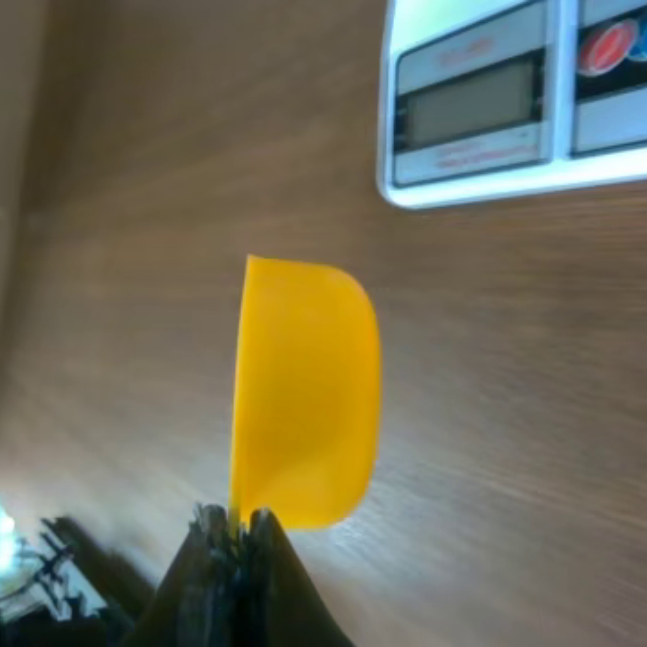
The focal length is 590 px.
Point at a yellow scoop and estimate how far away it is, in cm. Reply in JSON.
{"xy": [308, 376], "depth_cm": 11.1}
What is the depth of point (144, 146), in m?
0.51
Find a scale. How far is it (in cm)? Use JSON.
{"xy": [550, 96], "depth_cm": 19.2}
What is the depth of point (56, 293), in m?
0.67
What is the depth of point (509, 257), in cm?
21.6
